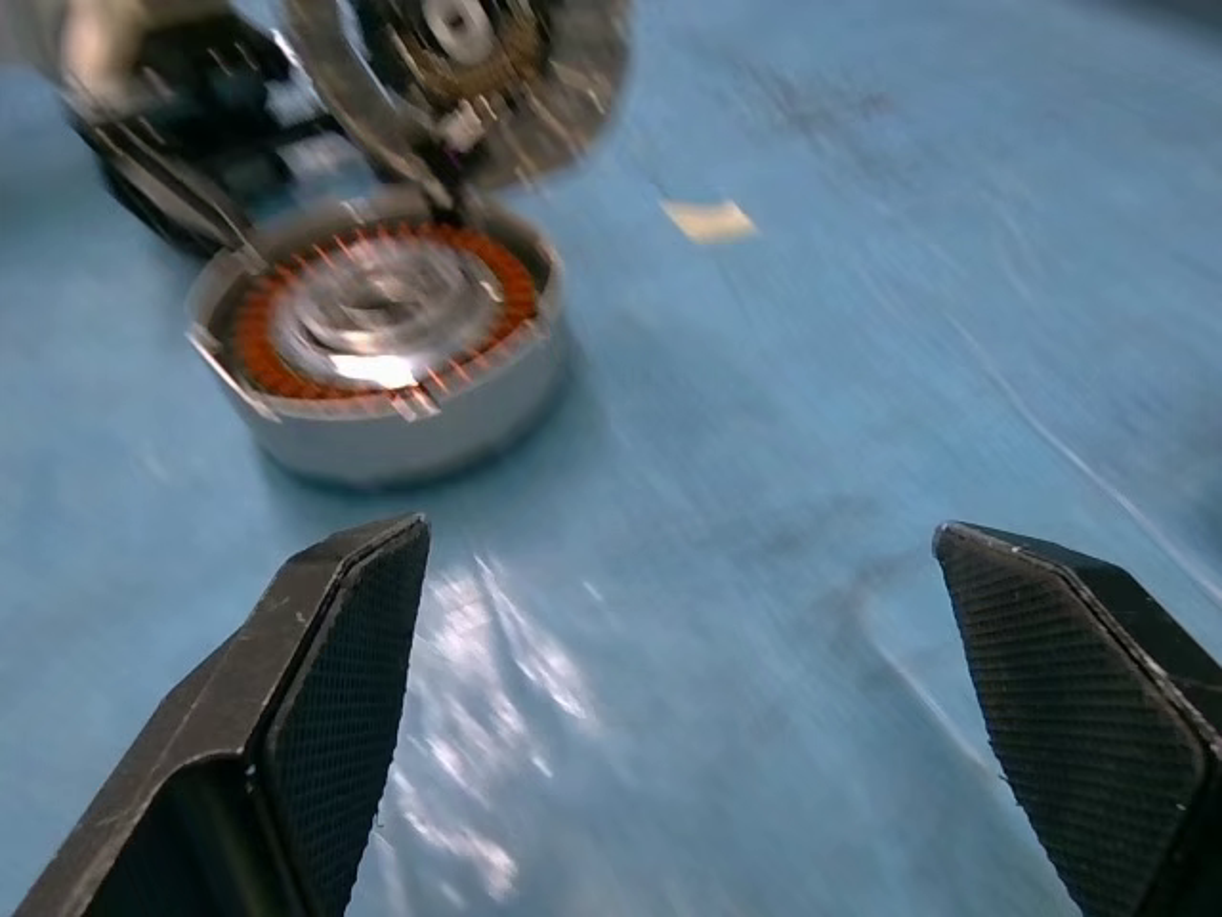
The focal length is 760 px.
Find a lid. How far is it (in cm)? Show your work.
Location: (506, 85)
Endpoints: (319, 97), (617, 97)
Size in pixels = 617 − 319 = 298 px
True size ≈ 7.7 cm
Distance from the camera = focal length × true size ÷ size in pixels = 760 × 7.7 ÷ 298 = 19.6 cm
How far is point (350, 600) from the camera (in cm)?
7.5
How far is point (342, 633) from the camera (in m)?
0.07
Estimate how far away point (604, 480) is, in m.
0.19
